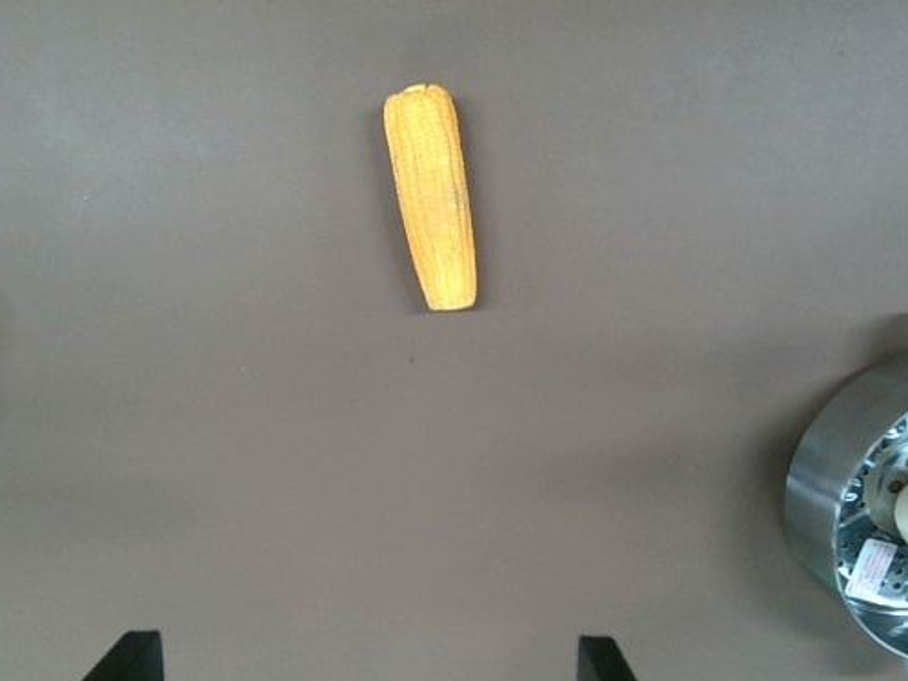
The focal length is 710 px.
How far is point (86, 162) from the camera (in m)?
0.519
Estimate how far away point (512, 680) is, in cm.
62.3
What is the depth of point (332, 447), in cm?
57.1
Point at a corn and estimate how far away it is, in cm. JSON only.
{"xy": [421, 119], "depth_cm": 46.7}
